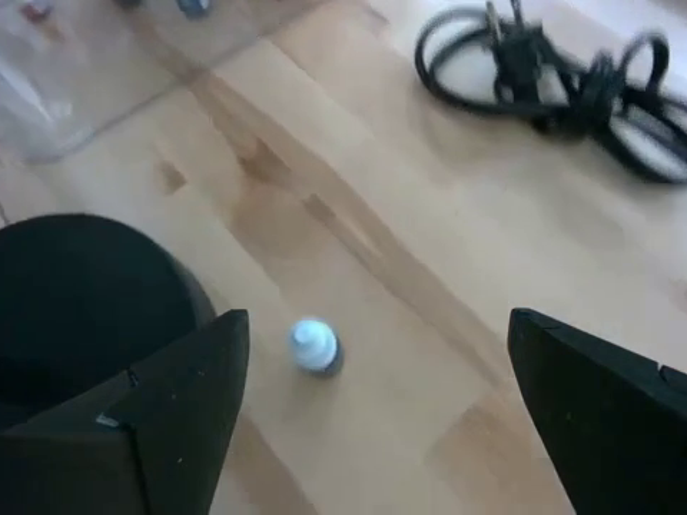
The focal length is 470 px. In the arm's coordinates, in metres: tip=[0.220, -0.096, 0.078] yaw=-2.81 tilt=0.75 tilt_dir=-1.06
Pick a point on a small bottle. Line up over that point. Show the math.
Small bottle: pixel (314, 344)
Going straight down, the gripper lands at: (409, 380)
Gap right in the picture ≈ -0.030 m
Gap up in the picture ≈ 0.007 m
Picture right, in the arm's axes = (cos(yaw), sin(yaw)) = (cos(-2.81), sin(-2.81)) = (-0.946, -0.326)
Picture up, in the arm's axes = (-sin(yaw), cos(yaw)) = (0.326, -0.946)
Move = gap right × picture right + gap up × picture up = -0.030 × (-0.946, -0.326) + 0.007 × (0.326, -0.946) = (0.031, 0.003) m
Target = tip + move = (0.220, -0.096) + (0.031, 0.003) = (0.251, -0.093) m
Distance to move = √(0.031² + 0.003²) = 0.031 m
Lined up before the move (within 0.02 m)? 0.031 ≥ 0.02, so no
